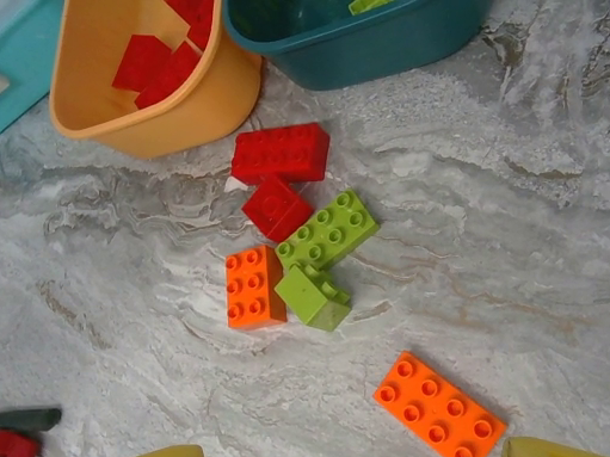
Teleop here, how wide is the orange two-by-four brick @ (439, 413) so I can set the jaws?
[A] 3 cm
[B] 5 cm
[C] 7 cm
A
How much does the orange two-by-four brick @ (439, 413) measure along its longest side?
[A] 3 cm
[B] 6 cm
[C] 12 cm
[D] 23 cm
B
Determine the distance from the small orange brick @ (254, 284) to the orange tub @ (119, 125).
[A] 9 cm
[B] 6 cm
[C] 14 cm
C
